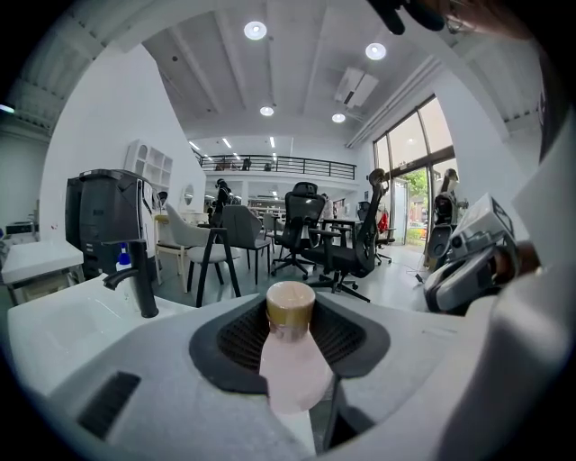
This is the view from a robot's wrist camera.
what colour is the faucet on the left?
Black

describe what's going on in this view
A wide fisheye view from a gripper shows a pale pink bottle between dark ridged pads. Behind it is a bright, high-ceilinged room with office chairs, a white sink on the left and tall windows on the right. A railed upper level runs along the back.

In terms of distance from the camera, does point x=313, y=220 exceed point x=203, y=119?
No

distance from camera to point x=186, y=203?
Somewhere near 309 centimeters.

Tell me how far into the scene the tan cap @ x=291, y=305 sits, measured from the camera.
About 8 centimeters.

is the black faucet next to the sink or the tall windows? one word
Sink

